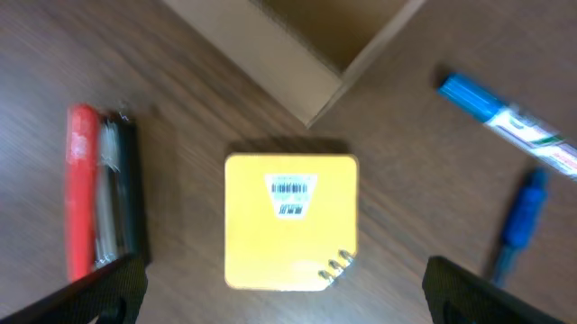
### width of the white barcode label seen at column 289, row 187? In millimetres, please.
~25mm

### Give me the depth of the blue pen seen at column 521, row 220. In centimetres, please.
~18.7cm

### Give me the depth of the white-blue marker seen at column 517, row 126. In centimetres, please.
~18.2cm

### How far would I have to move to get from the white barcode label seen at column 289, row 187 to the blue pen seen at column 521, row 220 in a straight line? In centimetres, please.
~15.2cm

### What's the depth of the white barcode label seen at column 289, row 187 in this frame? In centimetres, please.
~17.4cm

